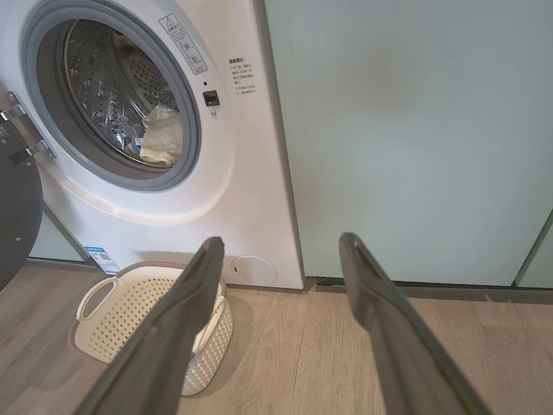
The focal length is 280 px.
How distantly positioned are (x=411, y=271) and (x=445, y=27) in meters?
0.416

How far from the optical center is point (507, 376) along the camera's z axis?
471 millimetres

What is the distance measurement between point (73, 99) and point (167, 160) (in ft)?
0.689

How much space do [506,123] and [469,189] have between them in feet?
0.344

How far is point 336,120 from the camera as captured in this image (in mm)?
391

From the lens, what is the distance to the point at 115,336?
2.037 ft

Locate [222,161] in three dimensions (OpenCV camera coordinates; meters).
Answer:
(-0.093, -0.080, 0.489)

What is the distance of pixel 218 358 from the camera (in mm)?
552

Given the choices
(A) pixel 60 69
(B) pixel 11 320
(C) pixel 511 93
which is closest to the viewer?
(C) pixel 511 93

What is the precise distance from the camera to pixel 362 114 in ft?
1.243

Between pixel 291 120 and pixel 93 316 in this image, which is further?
pixel 93 316

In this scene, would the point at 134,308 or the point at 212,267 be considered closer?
the point at 212,267

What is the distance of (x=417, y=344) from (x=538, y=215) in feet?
1.706

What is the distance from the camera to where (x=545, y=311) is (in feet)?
1.797

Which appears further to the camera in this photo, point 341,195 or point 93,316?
point 93,316

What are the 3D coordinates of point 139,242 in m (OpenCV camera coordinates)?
(-0.326, 0.082, 0.675)

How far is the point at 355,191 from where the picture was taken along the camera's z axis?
1.501 ft

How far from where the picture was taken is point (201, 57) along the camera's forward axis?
388 mm

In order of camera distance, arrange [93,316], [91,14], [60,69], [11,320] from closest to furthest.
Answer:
[91,14]
[60,69]
[93,316]
[11,320]

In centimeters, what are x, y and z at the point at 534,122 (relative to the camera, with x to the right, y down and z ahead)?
(32.9, -10.9, 34.2)

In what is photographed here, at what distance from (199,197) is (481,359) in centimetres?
61.1

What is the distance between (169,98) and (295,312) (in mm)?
591

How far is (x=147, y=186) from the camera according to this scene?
22.48 inches
